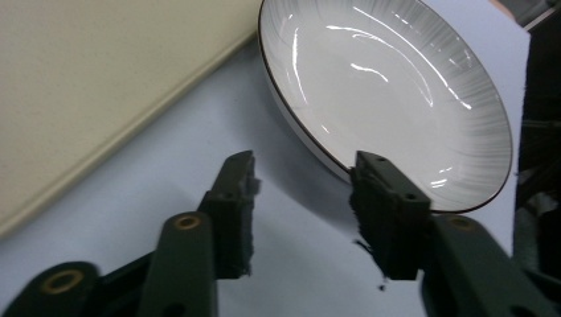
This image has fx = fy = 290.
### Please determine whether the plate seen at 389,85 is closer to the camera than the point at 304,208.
no

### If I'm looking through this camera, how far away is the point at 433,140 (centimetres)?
20.6 centimetres

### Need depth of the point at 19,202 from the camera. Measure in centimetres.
10.5 centimetres

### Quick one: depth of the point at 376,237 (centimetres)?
8.0 centimetres

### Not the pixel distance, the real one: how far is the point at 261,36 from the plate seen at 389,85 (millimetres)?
112 millimetres

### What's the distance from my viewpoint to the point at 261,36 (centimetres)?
15.1 centimetres

